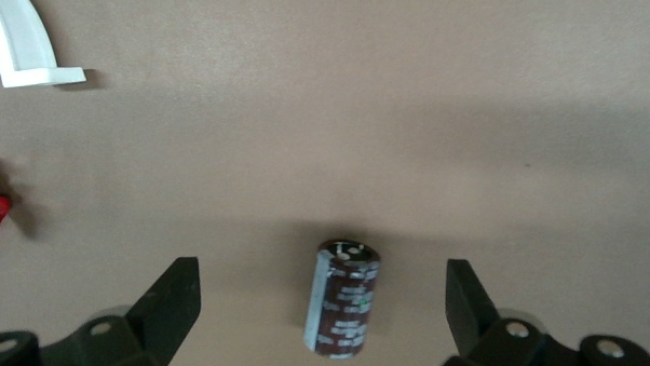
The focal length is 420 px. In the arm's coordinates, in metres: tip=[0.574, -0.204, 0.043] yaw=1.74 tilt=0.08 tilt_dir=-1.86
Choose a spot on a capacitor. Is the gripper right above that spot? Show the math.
Capacitor: at (346, 296)
Where the gripper would land: (330, 258)
Gap right in the picture ≈ 0.007 m
Gap up in the picture ≈ -0.016 m
Picture right, in the arm's axes = (cos(yaw), sin(yaw)) = (cos(1.74), sin(1.74)) = (-0.168, 0.986)
Picture up, in the arm's axes = (-sin(yaw), cos(yaw)) = (-0.986, -0.168)
Move = gap right · picture right + gap up · picture up = 0.007 · (-0.168, 0.986) + (-0.016) · (-0.986, -0.168) = (0.015, 0.010) m
New position = tip + move = (0.574, -0.204) + (0.015, 0.010) = (0.589, -0.194) m
Length of the move = √(0.015² + 0.010²) = 0.018 m
Lined up (within 0.02 m)? 0.018 < 0.02, so yes
